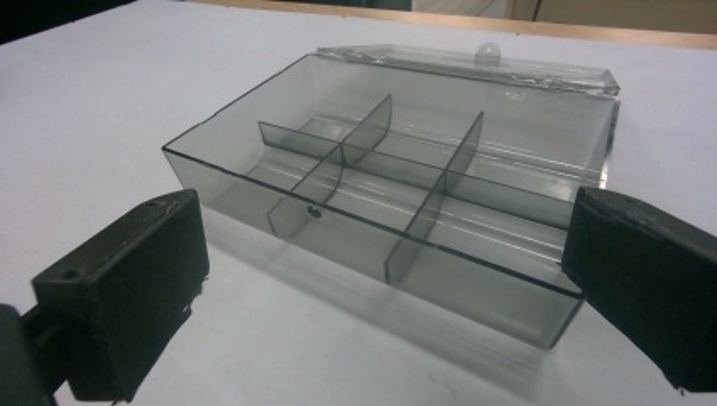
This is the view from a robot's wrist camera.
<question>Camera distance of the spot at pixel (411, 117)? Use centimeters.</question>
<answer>About 24.1 cm</answer>
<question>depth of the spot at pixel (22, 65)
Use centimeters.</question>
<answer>About 41.8 cm</answer>
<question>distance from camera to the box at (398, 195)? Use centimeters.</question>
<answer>About 20.1 cm</answer>
